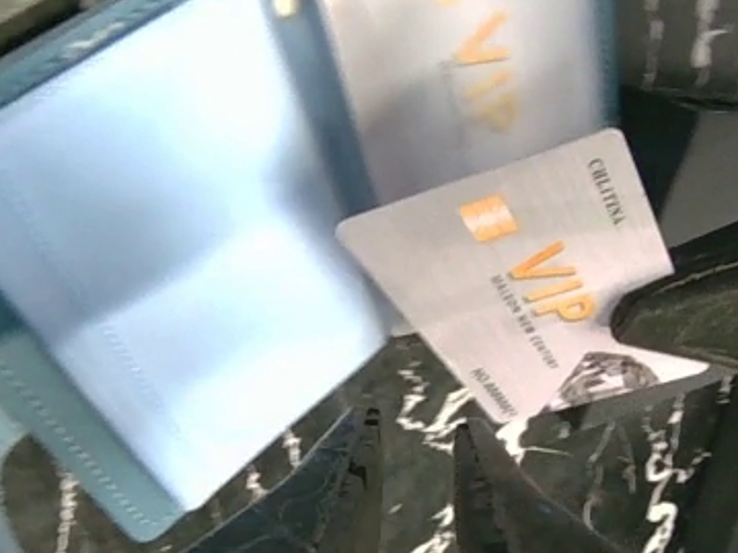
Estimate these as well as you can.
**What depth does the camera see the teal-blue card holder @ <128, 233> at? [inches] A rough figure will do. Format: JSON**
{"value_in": 6}

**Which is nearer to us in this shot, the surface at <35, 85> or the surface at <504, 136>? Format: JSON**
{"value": "surface at <35, 85>"}

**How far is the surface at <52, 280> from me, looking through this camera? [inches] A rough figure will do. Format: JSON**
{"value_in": 6}

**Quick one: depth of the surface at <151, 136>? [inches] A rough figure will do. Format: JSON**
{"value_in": 6}

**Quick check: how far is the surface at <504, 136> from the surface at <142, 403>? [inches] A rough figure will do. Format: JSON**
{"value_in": 4}

